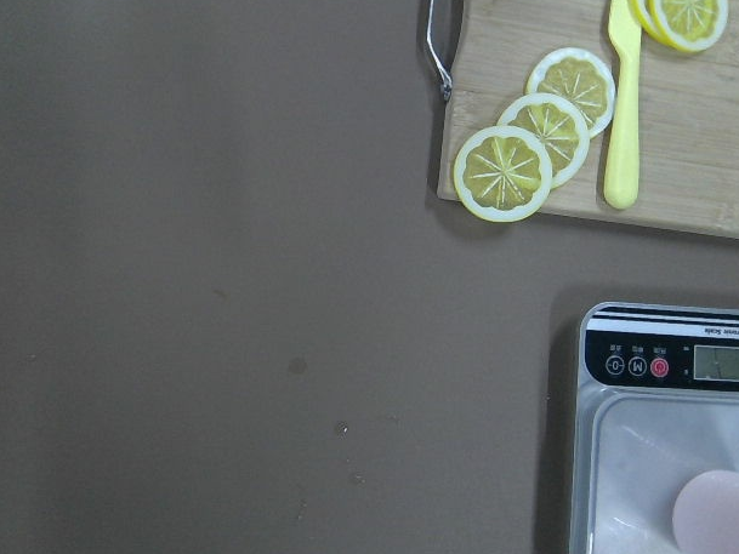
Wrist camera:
Along the viewing direction, how far away is the surface at x=195, y=201?
[A] 33.9 cm
[B] 48.5 cm
A
If you stretched a string from the surface at x=394, y=200 straight to the surface at x=51, y=509, how long would it be?
[A] 27.1 cm
[B] 16.7 cm
A
Report the depth value at the surface at x=444, y=300.
[A] 19.2 cm
[B] 35.5 cm
B
Now find how far the surface at x=577, y=193 is from the surface at x=195, y=201.
[A] 39.1 cm
[B] 65.7 cm
[C] 23.3 cm
C
The surface at x=123, y=32 is how far from the camera?
[A] 18.5 cm
[B] 33.7 cm
B
Straight-line distance, the surface at x=444, y=300 to the surface at x=123, y=32?
[A] 42.5 cm
[B] 25.4 cm
B
